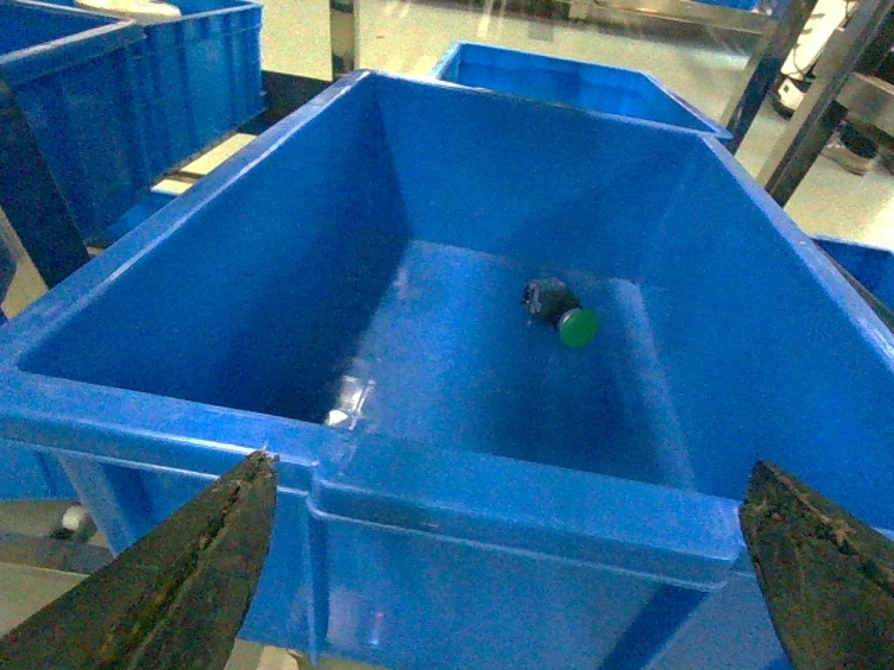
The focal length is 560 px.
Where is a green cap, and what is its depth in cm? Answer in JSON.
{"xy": [579, 324], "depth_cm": 50.0}
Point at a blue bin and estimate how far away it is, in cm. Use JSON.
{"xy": [632, 94], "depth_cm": 92.5}
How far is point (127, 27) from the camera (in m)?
0.517
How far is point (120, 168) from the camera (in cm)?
57.0
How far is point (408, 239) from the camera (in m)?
0.634
